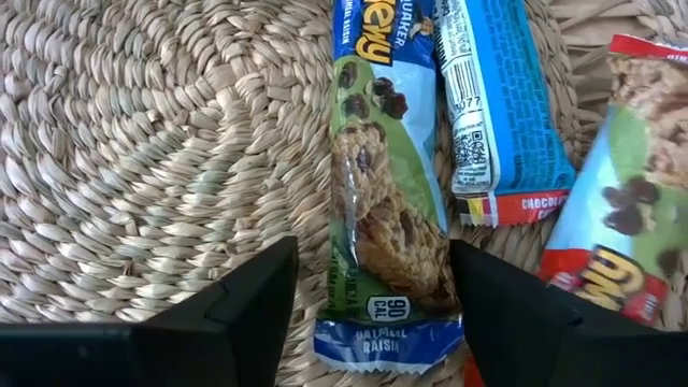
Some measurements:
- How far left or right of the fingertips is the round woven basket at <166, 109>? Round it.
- Left by 7 centimetres
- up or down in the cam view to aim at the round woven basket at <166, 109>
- Up
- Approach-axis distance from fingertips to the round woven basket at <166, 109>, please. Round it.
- Around 3 centimetres
